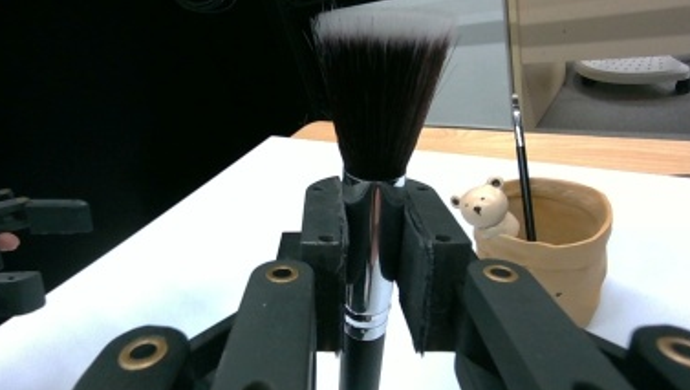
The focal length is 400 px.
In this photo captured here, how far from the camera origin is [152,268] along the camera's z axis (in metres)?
0.453

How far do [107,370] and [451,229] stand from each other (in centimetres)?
6.3

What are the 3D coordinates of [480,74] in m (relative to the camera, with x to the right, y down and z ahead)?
(0.505, -0.453, 1.491)

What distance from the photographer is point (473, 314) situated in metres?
0.070

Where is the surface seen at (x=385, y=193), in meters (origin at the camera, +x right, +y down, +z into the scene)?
(0.009, 0.000, 0.090)

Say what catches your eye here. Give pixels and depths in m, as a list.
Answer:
- black makeup brush (379, 86): 0.077 m

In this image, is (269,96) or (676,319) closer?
(676,319)

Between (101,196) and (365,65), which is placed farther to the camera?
(101,196)

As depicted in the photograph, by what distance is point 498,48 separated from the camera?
140.2 centimetres

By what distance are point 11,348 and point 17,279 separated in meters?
0.288

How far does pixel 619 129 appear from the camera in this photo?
1.478 m

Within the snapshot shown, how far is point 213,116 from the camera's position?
1453 mm

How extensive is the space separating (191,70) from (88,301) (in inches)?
43.81

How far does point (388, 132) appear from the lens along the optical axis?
0.083 m

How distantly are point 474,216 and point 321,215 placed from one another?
171 millimetres

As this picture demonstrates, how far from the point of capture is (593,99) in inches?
66.89

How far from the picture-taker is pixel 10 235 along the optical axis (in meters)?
0.264

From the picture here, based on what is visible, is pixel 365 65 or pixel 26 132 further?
pixel 26 132
